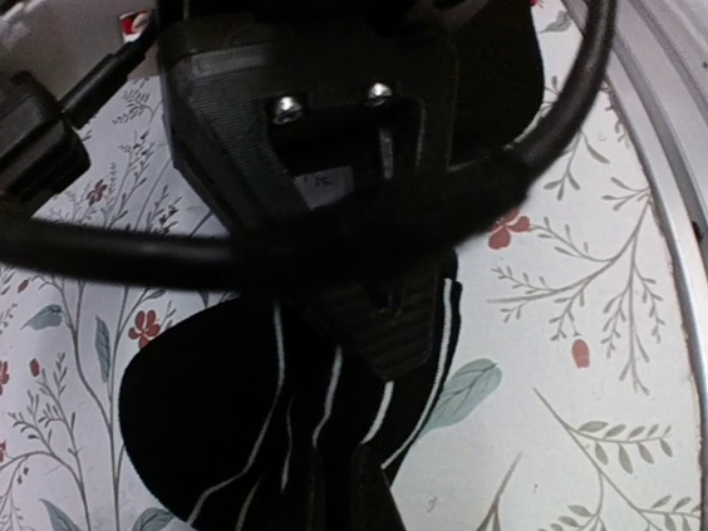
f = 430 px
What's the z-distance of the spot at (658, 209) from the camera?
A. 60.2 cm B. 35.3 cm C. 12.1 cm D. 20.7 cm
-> C
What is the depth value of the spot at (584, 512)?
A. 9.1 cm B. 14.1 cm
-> A
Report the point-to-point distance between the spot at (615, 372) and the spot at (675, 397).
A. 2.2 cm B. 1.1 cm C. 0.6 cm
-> A
